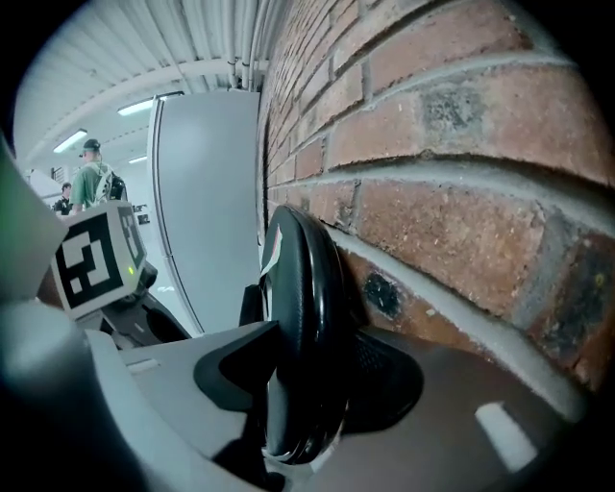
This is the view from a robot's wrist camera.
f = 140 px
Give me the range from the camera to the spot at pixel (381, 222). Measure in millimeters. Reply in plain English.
In camera coordinates, the spot at pixel (381, 222) has a depth of 91 millimeters.
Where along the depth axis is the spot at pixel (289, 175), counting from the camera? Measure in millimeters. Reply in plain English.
The spot at pixel (289, 175) lies at roughly 292 millimeters from the camera.
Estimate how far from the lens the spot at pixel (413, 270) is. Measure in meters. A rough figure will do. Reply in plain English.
The z-distance from the camera to the spot at pixel (413, 270) is 0.07 meters.
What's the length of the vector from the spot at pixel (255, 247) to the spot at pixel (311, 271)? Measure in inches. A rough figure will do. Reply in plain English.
Straight-line distance, the spot at pixel (255, 247) to the spot at pixel (311, 271): 29 inches.
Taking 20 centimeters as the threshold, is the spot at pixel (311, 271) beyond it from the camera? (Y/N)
N
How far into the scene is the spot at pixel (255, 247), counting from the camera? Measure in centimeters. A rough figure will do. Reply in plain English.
From the viewpoint of this photo, the spot at pixel (255, 247) is 77 centimeters away.
